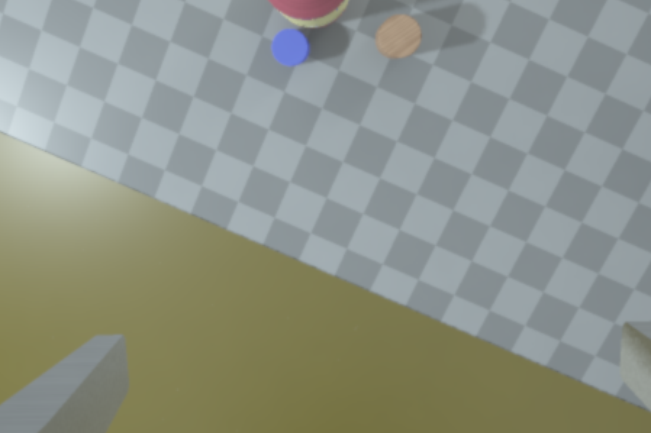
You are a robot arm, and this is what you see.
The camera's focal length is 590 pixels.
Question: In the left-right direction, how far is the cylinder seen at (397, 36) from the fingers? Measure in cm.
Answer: right: 5.5 cm

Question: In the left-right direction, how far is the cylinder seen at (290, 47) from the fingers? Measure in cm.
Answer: left: 3.4 cm

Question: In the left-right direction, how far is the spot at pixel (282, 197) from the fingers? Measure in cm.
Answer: left: 4.4 cm

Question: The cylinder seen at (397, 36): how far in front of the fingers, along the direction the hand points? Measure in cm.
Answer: 38.4 cm

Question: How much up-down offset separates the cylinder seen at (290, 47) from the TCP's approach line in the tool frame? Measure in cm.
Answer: up: 8.3 cm

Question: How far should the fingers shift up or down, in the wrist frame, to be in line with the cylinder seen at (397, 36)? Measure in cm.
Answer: up: 8.9 cm

